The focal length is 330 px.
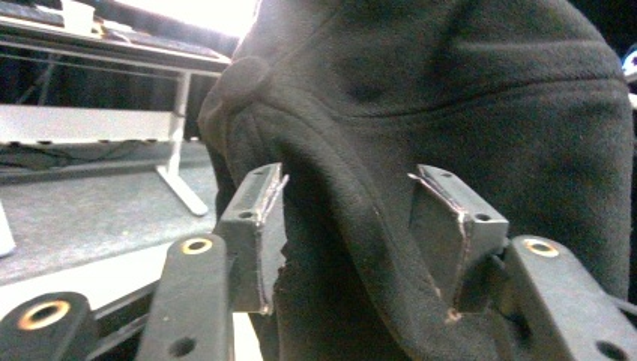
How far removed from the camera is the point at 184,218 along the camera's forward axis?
64.14 inches

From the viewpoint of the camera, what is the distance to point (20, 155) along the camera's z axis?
171.7cm

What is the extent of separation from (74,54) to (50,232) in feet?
2.717

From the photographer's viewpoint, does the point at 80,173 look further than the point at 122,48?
Yes

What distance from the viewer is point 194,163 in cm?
212.8

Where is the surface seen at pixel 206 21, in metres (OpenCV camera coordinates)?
(-0.549, -0.778, 1.589)

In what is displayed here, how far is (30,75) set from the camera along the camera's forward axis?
148.8 centimetres

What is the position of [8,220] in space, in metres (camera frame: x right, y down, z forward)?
(-1.265, 0.161, 1.320)

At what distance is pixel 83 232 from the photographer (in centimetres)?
136.2

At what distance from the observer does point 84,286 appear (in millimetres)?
1133

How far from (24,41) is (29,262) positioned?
31.57 inches

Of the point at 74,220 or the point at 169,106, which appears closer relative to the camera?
the point at 74,220

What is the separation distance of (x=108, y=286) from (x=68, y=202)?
0.623 meters

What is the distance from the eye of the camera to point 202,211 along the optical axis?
170.7 cm

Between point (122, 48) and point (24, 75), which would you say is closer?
point (122, 48)

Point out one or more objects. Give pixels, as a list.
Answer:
- cap (451, 91)

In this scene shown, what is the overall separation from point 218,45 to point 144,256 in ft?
3.573

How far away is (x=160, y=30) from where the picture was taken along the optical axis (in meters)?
1.501
